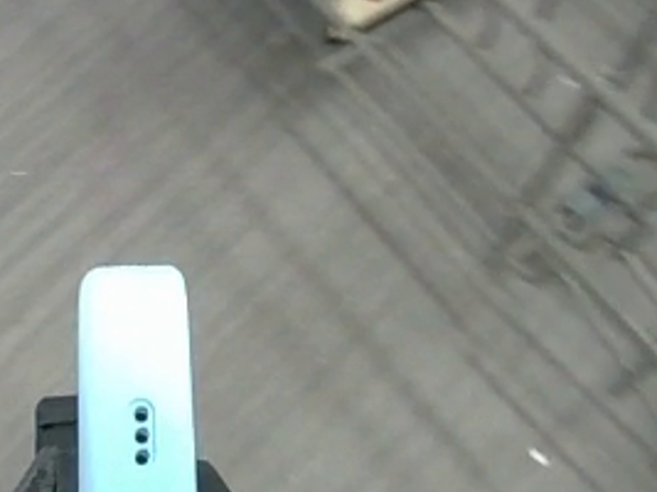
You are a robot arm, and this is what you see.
Q1. How far does the camera sit from the surface at x=274, y=387 in cm?
A1. From the lens, the surface at x=274, y=387 is about 39.5 cm away.

Q2. Please tell me the depth of the surface at x=178, y=30 as seen from the camera. Measure in cm.
A2. Seen from the camera, the surface at x=178, y=30 lies at a depth of 46.5 cm.

Q3. What's the distance to the surface at x=653, y=276 from the camera position in cm?
A3. The image puts the surface at x=653, y=276 at a depth of 42.6 cm.

Q4. Depth reading at the surface at x=387, y=193 in cm?
A4. The distance from the camera to the surface at x=387, y=193 is 43.6 cm.

Q5. The surface at x=62, y=188 from the surface at x=333, y=293, distance in cm?
A5. The real-world distance between the surface at x=62, y=188 and the surface at x=333, y=293 is approximately 13.0 cm.

